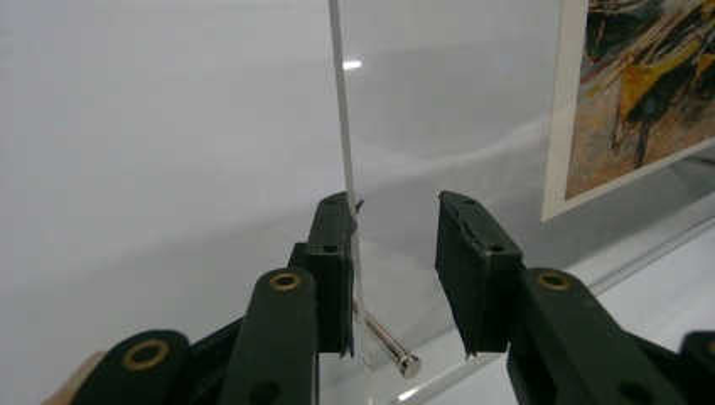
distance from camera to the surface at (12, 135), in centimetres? I'd estimate 19.3 cm.
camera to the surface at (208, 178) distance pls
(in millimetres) Somewhere near 199 mm.
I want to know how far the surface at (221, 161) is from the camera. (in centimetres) Looks like 20.8 cm.
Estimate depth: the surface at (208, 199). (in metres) It's roughly 0.191 m from the lens.
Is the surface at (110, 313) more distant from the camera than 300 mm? nope
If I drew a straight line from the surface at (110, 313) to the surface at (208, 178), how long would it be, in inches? I get 3.1 in.
